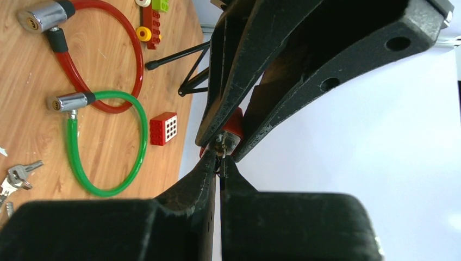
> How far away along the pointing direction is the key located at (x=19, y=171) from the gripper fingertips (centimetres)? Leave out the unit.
4.4
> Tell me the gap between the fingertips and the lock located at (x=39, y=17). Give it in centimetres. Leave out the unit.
25.0
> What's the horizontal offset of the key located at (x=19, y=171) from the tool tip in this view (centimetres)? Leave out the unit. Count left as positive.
22.3
